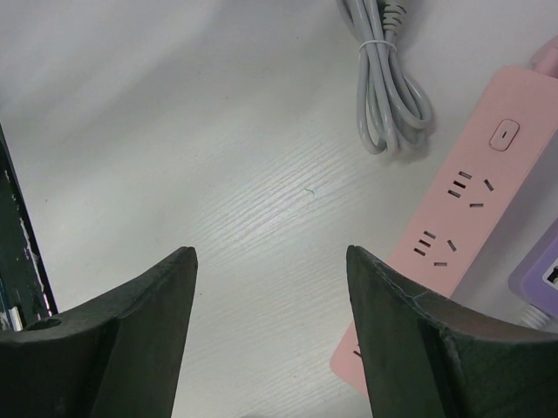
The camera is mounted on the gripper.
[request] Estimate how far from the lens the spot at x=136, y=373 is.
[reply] The spot at x=136, y=373 sits about 85 millimetres away.
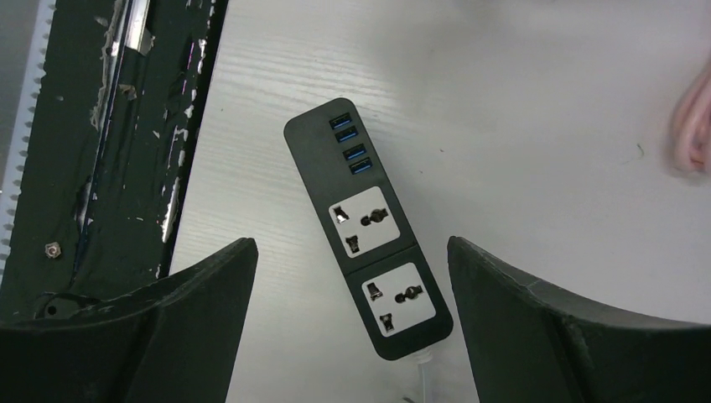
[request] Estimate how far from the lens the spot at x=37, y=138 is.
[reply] The spot at x=37, y=138 sits about 260 millimetres away.
